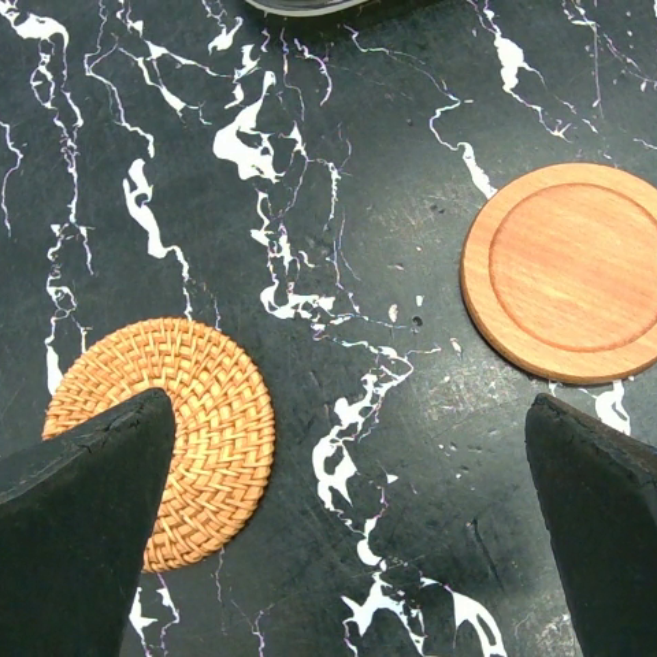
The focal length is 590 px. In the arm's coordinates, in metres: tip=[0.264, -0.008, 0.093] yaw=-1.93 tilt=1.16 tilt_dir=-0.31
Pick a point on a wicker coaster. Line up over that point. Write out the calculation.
Wicker coaster: at (169, 355)
Spot straight below the gripper: (375, 438)
Gap right in the picture ≈ -0.083 m
Gap up in the picture ≈ 0.034 m
Picture right, in the arm's axes = (cos(yaw), sin(yaw)) = (cos(-1.93), sin(-1.93)) = (-0.352, -0.936)
Picture up, in the arm's axes = (-sin(yaw), cos(yaw)) = (0.936, -0.352)
Move = gap right × picture right + gap up × picture up = -0.083 × (-0.352, -0.936) + 0.034 × (0.936, -0.352) = (0.061, 0.066) m
Target = tip + move = (0.264, -0.008) + (0.061, 0.066) = (0.325, 0.058) m
Length of the move = √(0.061² + 0.066²) = 0.090 m
Lined up before the move (within 0.02 m)? 0.090 ≥ 0.02, so no
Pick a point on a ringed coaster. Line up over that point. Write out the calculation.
Ringed coaster: at (579, 259)
Spot straight below the gripper: (375, 438)
Gap right in the picture ≈ 0.080 m
Gap up in the picture ≈ 0.068 m
Picture right, in the arm's axes = (cos(yaw), sin(yaw)) = (cos(-1.93), sin(-1.93)) = (-0.352, -0.936)
Picture up, in the arm's axes = (-sin(yaw), cos(yaw)) = (0.936, -0.352)
Move = gap right × picture right + gap up × picture up = 0.080 × (-0.352, -0.936) + 0.068 × (0.936, -0.352) = (0.035, -0.099) m
Target = tip + move = (0.264, -0.008) + (0.035, -0.099) = (0.299, -0.107) m
Length of the move = √(0.035² + (-0.099)²) = 0.105 m
Lined up before the move (within 0.02 m)? 0.105 ≥ 0.02, so no
